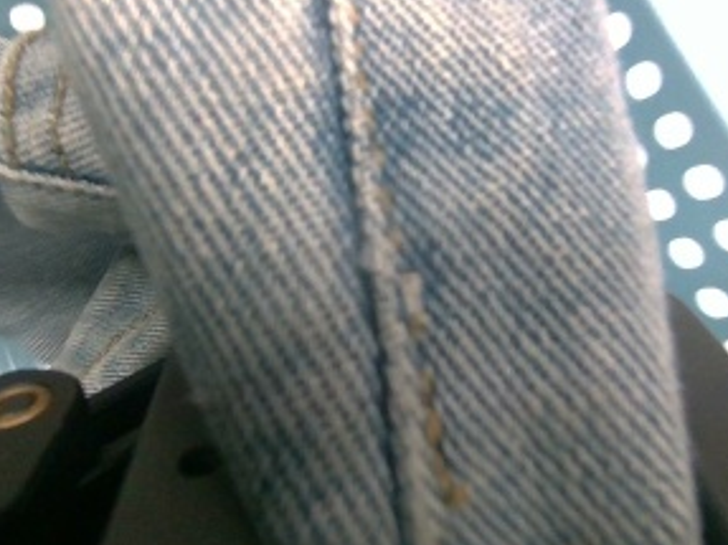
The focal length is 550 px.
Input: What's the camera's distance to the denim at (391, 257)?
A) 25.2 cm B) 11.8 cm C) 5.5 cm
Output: C
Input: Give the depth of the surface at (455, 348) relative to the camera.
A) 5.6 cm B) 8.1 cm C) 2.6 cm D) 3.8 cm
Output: A
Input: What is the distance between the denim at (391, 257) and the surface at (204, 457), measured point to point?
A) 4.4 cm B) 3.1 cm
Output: B
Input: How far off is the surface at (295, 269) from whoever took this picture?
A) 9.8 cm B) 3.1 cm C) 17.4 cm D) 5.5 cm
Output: D
